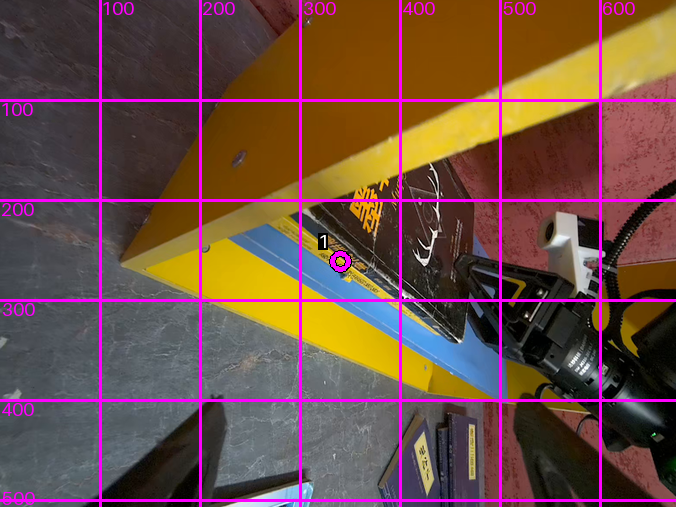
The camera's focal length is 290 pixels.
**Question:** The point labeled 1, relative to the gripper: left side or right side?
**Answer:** left

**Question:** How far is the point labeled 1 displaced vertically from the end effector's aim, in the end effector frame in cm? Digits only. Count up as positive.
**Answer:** 0.2

